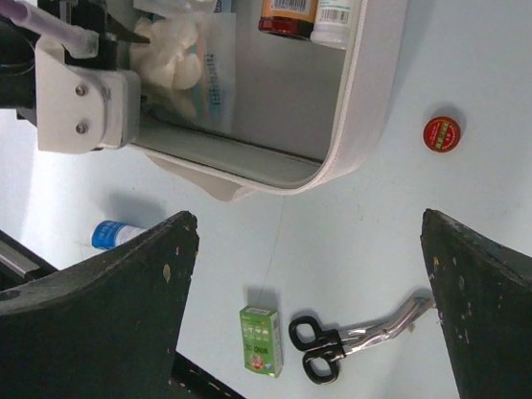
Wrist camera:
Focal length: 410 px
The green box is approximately 4cm in width.
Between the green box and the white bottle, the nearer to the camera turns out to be the white bottle.
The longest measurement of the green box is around 6cm.
